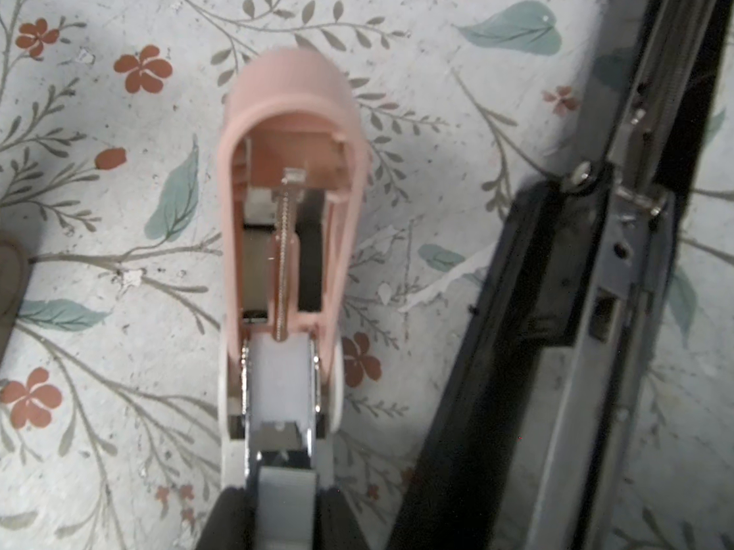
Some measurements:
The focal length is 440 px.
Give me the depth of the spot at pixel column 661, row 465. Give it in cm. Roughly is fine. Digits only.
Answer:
14
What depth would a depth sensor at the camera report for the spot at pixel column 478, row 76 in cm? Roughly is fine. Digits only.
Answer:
15
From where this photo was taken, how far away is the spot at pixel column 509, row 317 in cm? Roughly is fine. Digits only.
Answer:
13
